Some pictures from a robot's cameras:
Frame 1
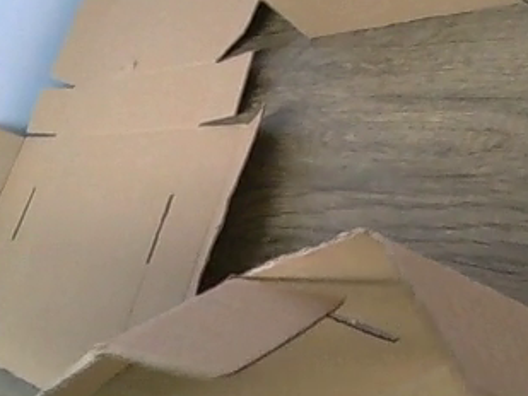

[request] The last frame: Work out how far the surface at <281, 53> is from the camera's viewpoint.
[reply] Around 527 millimeters.
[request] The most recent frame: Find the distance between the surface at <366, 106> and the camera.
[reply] Around 436 millimeters.
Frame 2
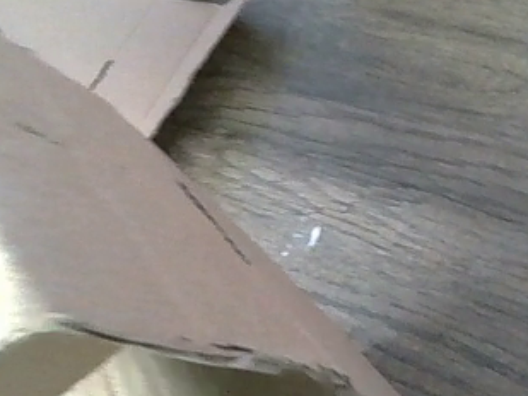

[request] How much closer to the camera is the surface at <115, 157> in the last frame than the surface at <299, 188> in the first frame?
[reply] 317 millimeters.
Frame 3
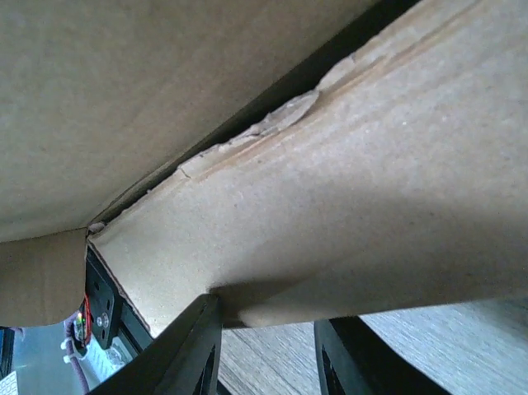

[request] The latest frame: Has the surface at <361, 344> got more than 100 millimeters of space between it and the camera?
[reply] No.
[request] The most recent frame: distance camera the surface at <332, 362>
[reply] Around 79 millimeters.
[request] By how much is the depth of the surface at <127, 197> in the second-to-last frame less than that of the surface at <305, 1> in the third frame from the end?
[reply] 338 millimeters.
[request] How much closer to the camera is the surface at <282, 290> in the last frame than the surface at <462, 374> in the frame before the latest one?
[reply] 189 millimeters.
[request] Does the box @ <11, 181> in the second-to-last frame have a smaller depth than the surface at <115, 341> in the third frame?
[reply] Yes.
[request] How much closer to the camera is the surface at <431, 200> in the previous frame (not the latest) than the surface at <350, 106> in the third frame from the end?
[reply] 127 millimeters.
